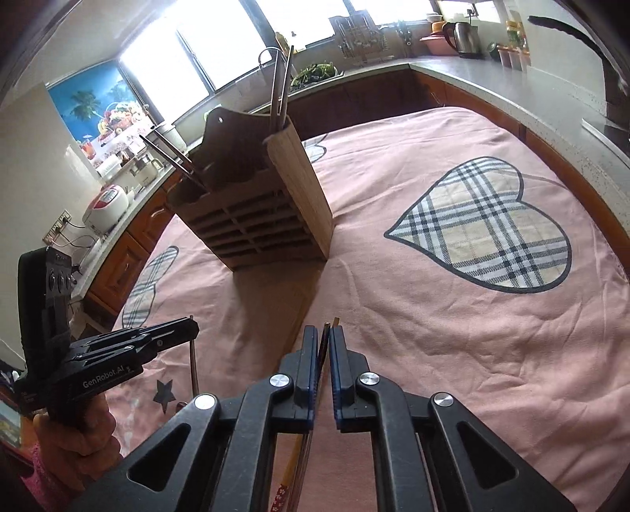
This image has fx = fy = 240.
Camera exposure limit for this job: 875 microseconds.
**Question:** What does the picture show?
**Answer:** A kitchen with a pink cloth in the foreground, a wooden utensil holder standing on it, a black gripper at the bottom edge and a hand holding another gripper on the left.

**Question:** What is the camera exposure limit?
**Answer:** 875 microseconds

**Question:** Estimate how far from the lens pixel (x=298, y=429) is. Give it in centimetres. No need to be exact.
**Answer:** about 7 cm

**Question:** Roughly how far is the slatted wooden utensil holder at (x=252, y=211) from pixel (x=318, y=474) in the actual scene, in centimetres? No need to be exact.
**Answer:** about 22 cm

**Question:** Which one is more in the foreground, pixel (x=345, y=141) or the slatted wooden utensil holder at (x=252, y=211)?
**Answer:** the slatted wooden utensil holder at (x=252, y=211)

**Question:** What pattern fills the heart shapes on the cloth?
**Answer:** Plaid checks

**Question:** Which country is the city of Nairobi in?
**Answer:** Nairobi is in Kenya.

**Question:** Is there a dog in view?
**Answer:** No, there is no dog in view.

